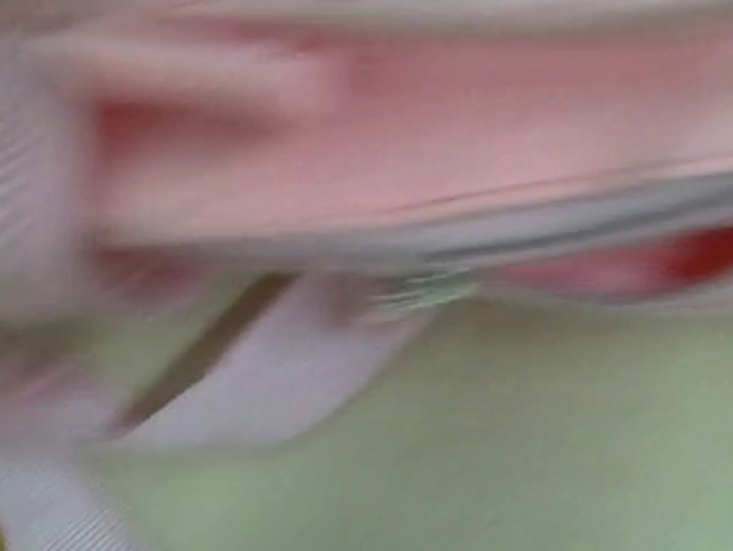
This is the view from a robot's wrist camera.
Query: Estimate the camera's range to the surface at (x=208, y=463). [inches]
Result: About 7.2 inches.
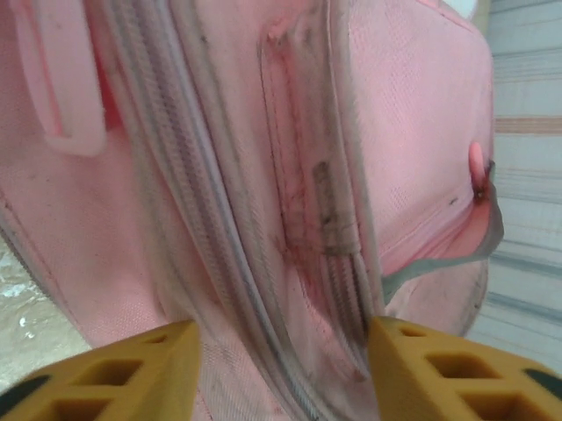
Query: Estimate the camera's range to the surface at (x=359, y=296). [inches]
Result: About 3.4 inches.
